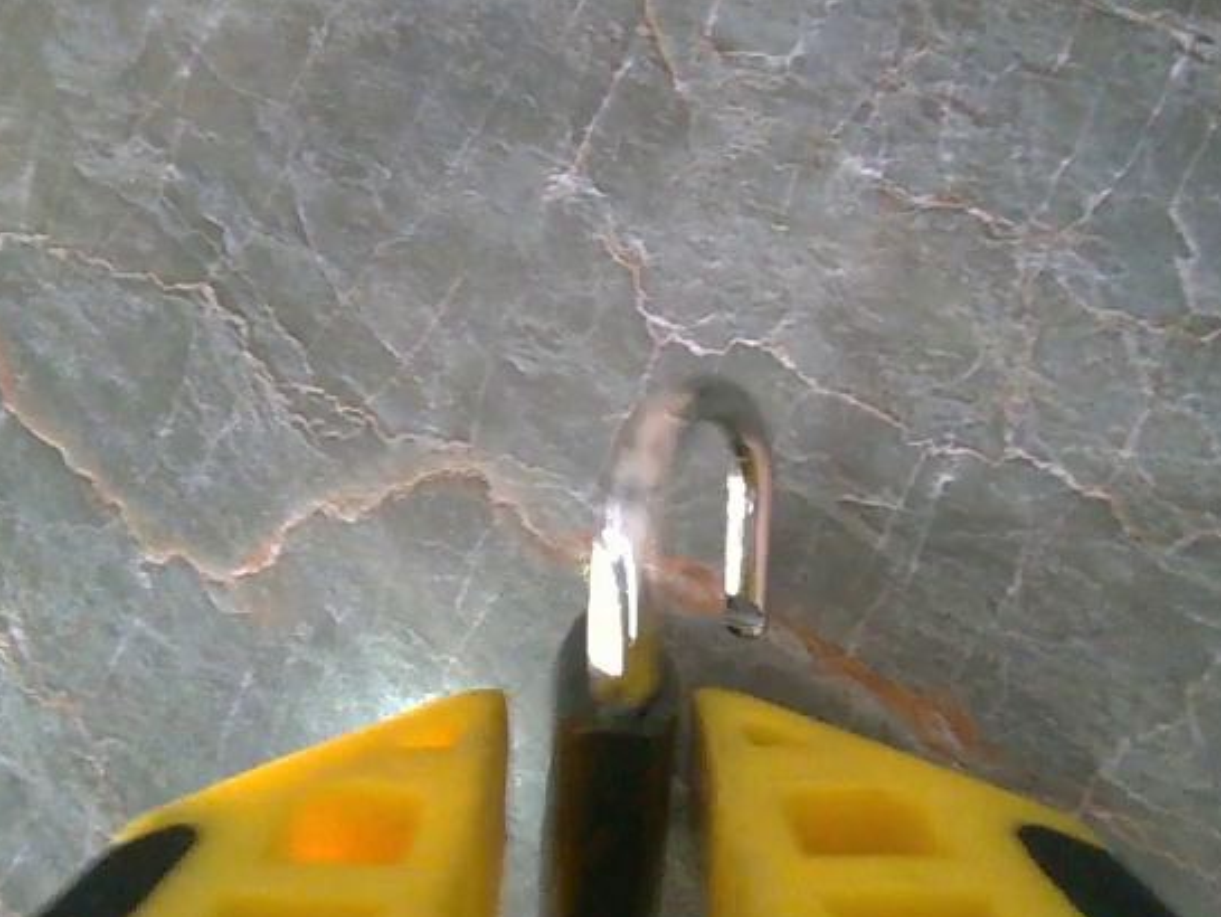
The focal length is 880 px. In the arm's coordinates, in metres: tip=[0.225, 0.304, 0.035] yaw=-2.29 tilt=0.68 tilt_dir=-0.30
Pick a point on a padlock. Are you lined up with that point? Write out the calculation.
Padlock: at (611, 792)
Going straight down, the gripper lands at: (605, 733)
Offset right in the picture: about 0.003 m
Offset up in the picture: about -0.004 m
Picture right, in the arm's axes = (cos(yaw), sin(yaw)) = (cos(-2.29), sin(-2.29)) = (-0.659, -0.752)
Picture up, in the arm's axes = (-sin(yaw), cos(yaw)) = (0.752, -0.659)
Move = offset right * picture right + offset up * picture up = 0.003 * (-0.659, -0.752) + (-0.004) * (0.752, -0.659) = (-0.005, 0.000) m
Target = tip + move = (0.225, 0.304) + (-0.005, 0.000) = (0.220, 0.304) m
Distance to move = sqrt((-0.005)^2 + 0.000^2) = 0.005 m
Lined up (within 0.02 m)? 0.005 < 0.02, so yes
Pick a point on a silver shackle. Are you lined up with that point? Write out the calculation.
Silver shackle: at (748, 524)
Going straight down, the gripper lands at: (605, 733)
Offset right in the picture: about 0.013 m
Offset up in the picture: about 0.022 m
Picture right, in the arm's axes = (cos(yaw), sin(yaw)) = (cos(-2.29), sin(-2.29)) = (-0.659, -0.752)
Picture up, in the arm's axes = (-sin(yaw), cos(yaw)) = (0.752, -0.659)
Move = offset right * picture right + offset up * picture up = 0.013 * (-0.659, -0.752) + 0.022 * (0.752, -0.659) = (0.008, -0.024) m
Target = tip + move = (0.225, 0.304) + (0.008, -0.024) = (0.233, 0.280) m
Distance to move = sqrt(0.008^2 + (-0.024)^2) = 0.025 m
Lined up (within 0.02 m)? 0.025 >= 0.02, so no
